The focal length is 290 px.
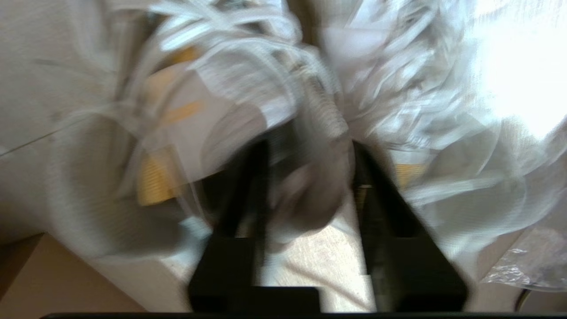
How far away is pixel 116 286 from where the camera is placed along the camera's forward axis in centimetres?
29.8

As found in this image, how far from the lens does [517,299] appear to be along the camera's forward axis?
1.609ft

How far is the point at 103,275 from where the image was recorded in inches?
11.29

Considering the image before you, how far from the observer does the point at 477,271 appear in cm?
42.0

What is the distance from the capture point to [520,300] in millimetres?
494

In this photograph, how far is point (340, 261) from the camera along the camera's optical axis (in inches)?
13.66

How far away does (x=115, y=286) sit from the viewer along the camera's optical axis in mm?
297

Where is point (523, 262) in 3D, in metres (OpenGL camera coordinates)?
(0.356, -0.153, -0.421)

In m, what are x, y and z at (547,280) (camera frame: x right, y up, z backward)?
(0.418, -0.191, -0.450)

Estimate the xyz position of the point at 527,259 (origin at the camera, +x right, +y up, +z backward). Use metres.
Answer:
(0.360, -0.147, -0.418)

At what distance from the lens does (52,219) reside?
238 millimetres

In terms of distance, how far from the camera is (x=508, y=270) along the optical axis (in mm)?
427
